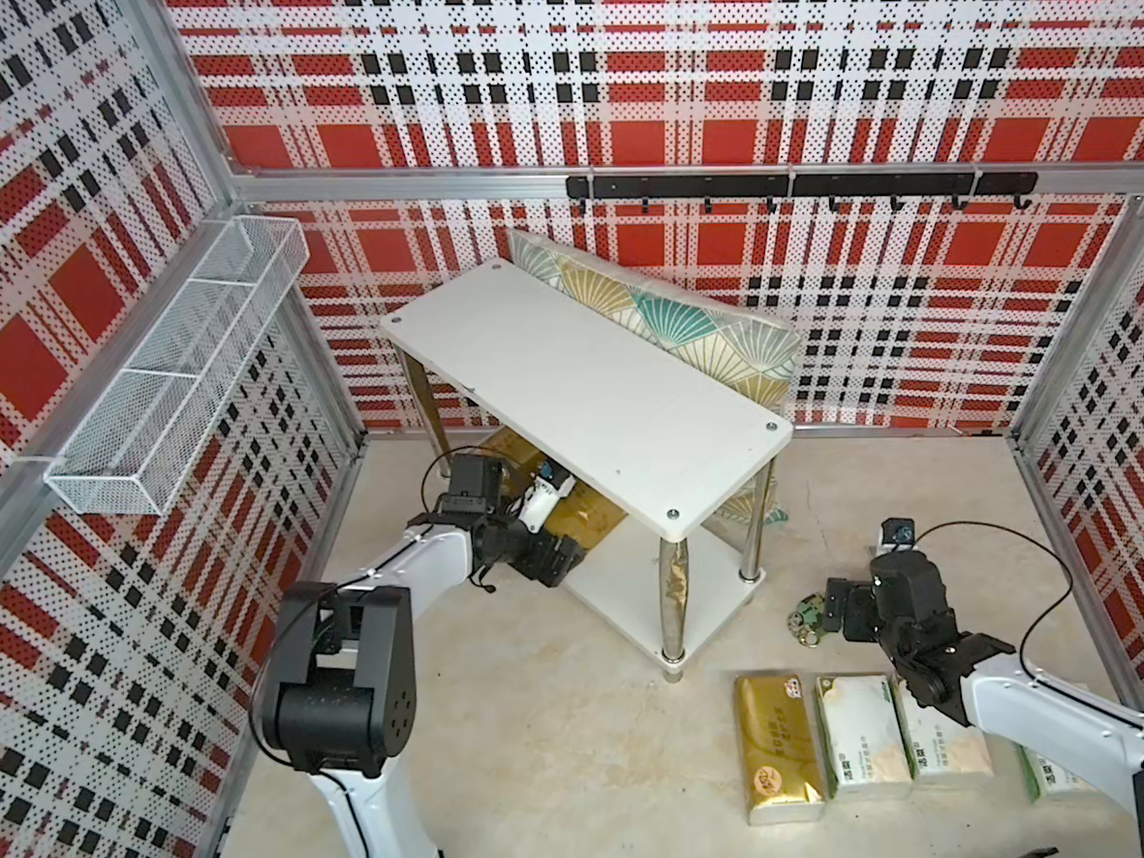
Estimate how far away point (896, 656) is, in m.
0.718
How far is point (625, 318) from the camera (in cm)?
88.9
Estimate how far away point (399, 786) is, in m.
0.602
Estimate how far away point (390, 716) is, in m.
0.521
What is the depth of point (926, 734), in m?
0.843
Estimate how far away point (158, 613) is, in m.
0.801
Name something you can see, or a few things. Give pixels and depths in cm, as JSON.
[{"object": "green sloth figure keychain", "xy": [807, 621], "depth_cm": 98.8}, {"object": "fan pattern cushion", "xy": [759, 362], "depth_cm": 81.2}, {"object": "white wire mesh basket", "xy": [123, 460], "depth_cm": 69.0}]
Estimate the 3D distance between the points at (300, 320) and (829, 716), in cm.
93.9
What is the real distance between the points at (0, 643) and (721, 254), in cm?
91.6
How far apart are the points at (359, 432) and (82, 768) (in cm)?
69.5
